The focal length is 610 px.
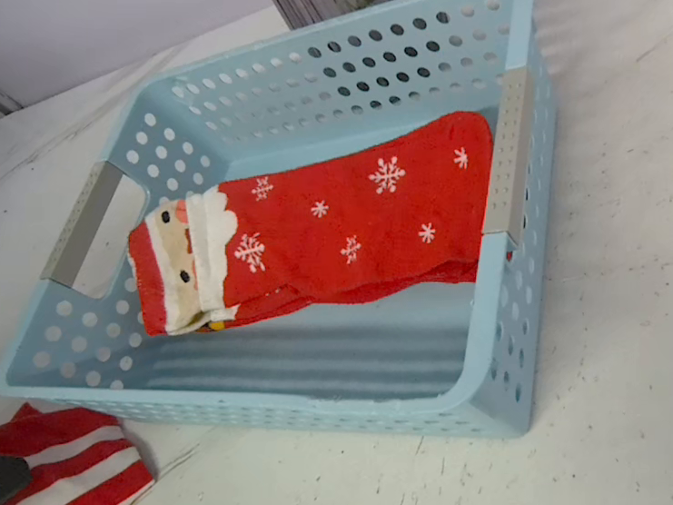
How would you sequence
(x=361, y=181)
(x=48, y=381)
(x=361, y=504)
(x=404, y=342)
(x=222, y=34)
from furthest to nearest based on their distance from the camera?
(x=222, y=34), (x=48, y=381), (x=361, y=181), (x=404, y=342), (x=361, y=504)

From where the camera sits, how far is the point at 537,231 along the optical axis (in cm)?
28.4

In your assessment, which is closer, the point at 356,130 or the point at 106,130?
the point at 356,130

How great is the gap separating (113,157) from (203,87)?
0.07m

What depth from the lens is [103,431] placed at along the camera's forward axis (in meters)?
0.43

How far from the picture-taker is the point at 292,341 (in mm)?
381

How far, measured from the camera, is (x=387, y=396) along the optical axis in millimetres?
324

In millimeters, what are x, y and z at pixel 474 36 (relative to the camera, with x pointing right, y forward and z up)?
(78, 333, 112)

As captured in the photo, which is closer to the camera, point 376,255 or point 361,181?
point 376,255

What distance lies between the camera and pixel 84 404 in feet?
1.13

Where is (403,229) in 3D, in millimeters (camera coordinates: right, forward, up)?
(40, 338, 12)

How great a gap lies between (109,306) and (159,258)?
0.136 ft

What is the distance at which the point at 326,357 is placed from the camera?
14.21 inches

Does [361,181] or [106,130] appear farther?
[106,130]

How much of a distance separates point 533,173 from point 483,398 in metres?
0.12

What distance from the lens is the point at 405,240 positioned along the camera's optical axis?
1.102 feet

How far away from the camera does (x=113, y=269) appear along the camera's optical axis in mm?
441

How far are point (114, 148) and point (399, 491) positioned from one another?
0.916 feet

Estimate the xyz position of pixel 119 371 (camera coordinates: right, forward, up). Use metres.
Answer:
(-0.127, 0.424, -0.070)

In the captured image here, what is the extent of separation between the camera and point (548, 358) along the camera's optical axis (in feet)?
0.92

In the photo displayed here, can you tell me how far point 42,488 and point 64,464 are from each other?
0.054 ft

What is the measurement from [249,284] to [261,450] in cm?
8.9

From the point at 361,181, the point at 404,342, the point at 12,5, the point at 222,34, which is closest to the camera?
the point at 404,342
